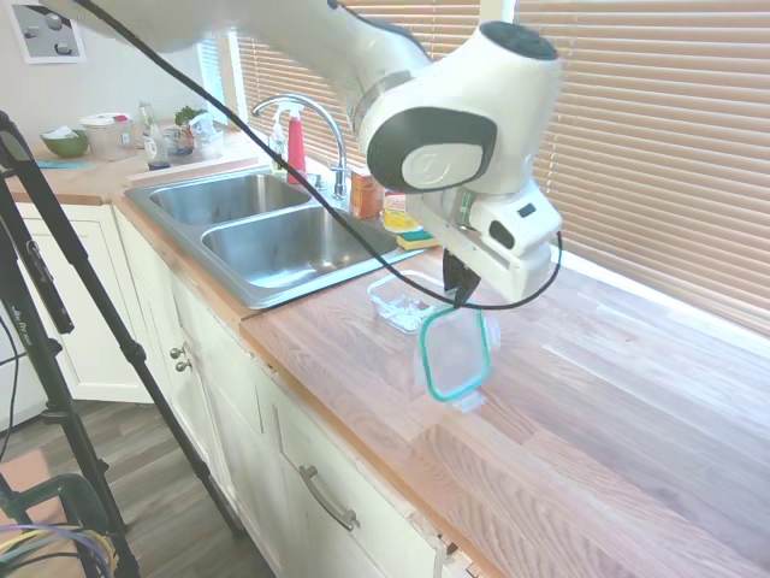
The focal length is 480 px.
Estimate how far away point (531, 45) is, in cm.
36.1
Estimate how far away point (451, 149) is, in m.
0.38
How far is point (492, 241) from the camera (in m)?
0.48
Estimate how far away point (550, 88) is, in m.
0.38
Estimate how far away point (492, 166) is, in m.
0.43
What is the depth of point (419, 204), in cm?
57.7
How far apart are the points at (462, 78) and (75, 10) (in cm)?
25.2
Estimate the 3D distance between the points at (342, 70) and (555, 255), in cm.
27.3
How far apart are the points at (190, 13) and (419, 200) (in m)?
0.34
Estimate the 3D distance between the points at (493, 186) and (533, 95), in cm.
8.9
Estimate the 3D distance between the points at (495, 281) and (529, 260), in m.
0.07
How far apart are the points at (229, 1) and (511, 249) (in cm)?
30.9
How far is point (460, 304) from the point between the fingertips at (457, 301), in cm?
1.5
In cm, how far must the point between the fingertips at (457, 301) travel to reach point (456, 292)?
3.3
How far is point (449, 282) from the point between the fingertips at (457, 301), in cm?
3.9
